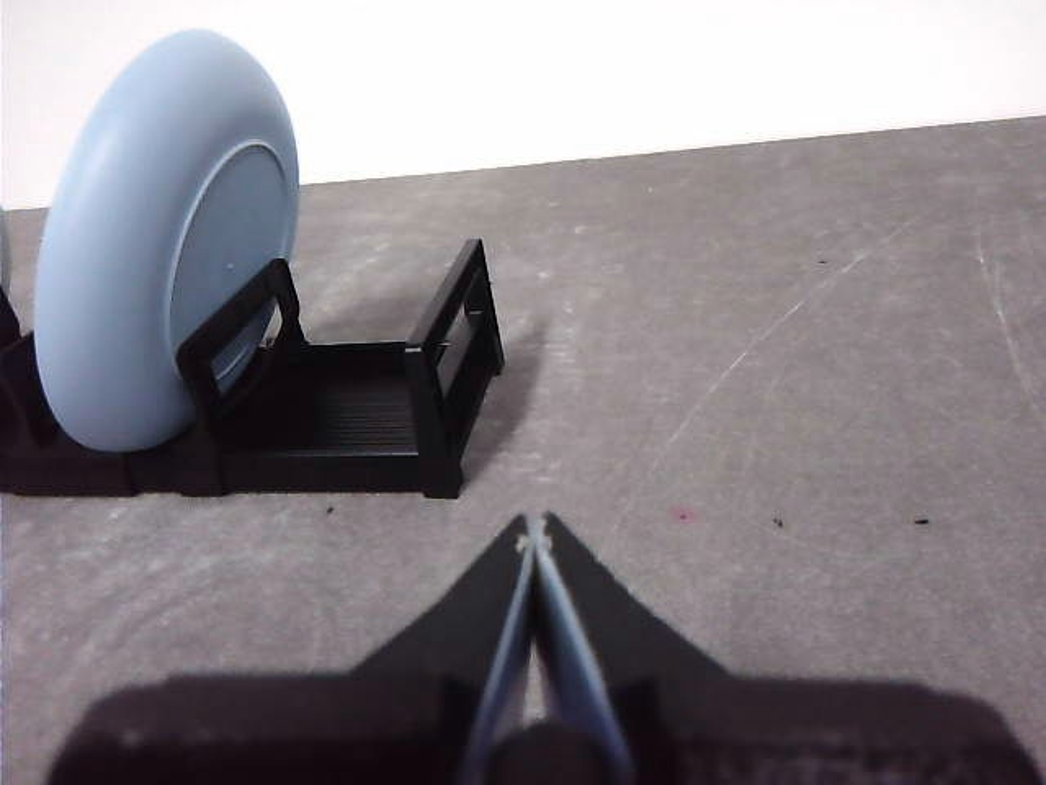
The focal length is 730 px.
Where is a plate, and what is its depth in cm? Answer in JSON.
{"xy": [175, 200], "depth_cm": 28.5}
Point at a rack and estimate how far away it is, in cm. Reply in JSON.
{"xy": [317, 416], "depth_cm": 40.0}
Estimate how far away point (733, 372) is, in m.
0.390
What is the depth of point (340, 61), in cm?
74.7
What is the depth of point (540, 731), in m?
0.151
